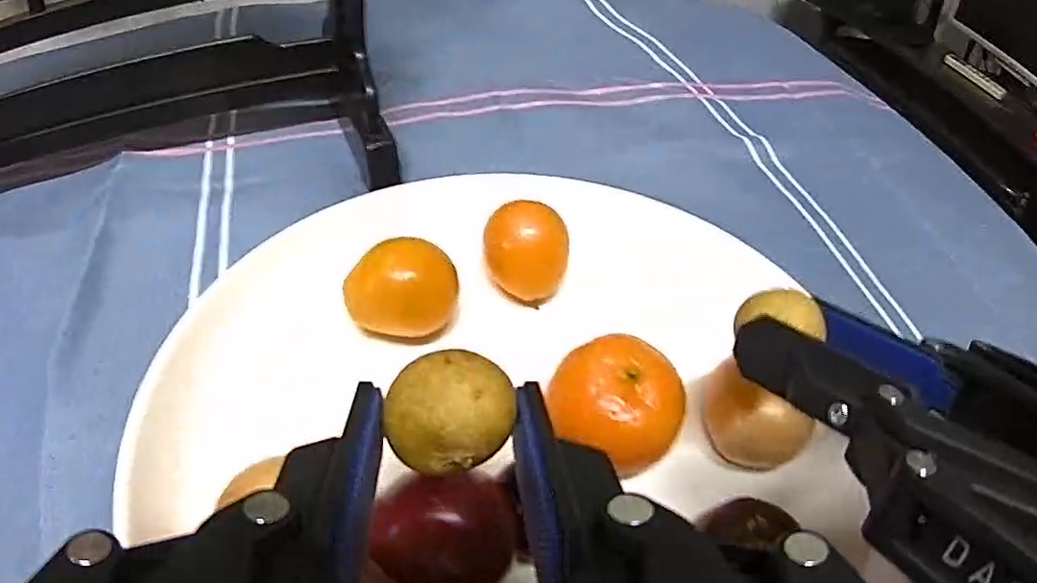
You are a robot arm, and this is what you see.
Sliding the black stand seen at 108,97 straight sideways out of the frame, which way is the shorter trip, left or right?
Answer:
Left
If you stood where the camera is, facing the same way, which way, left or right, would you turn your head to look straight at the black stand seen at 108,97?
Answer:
Left
